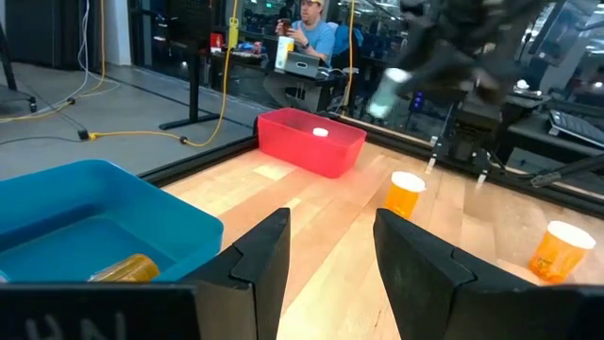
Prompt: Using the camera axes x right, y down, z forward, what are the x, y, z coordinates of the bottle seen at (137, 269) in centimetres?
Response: (-12.6, 7.3, 22.9)

